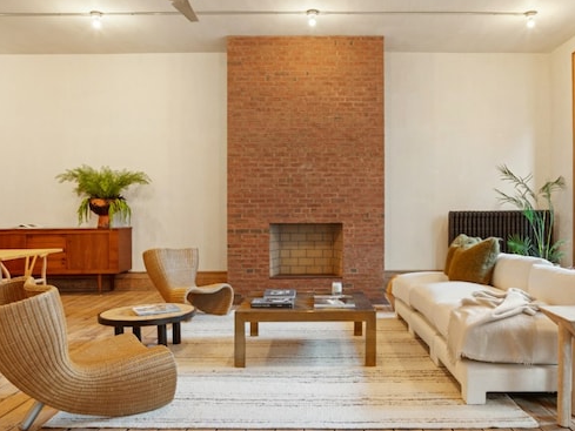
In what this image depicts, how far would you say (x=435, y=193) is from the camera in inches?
274

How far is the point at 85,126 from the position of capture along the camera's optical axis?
7.25 m

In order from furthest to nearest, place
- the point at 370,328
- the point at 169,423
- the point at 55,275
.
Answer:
the point at 55,275 > the point at 370,328 > the point at 169,423

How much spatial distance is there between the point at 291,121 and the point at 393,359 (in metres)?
3.66

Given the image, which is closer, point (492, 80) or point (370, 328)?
point (370, 328)

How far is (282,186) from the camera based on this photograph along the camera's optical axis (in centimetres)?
649

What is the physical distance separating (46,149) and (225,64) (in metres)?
2.75

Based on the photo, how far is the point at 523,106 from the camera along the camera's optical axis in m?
6.92

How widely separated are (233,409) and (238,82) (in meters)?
4.60

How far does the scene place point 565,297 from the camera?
2.99 m

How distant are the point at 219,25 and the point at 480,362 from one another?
489 centimetres

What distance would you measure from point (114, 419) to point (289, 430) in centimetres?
90

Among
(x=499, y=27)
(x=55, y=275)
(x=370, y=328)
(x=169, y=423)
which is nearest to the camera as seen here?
(x=169, y=423)

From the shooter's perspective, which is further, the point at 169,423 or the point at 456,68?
the point at 456,68

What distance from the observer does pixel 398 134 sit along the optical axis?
699 cm

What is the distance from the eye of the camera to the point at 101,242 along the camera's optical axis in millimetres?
6671

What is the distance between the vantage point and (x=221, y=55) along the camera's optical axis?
23.3ft

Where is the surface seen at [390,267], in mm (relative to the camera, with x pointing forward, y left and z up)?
(6990, -1426, -711)

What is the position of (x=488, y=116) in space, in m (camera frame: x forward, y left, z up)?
(6.95, -2.79, 1.37)

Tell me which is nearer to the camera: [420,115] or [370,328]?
[370,328]

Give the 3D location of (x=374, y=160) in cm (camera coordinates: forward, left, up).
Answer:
(642, -110, 70)

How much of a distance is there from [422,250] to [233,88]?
3.33 metres

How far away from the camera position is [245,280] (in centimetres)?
652
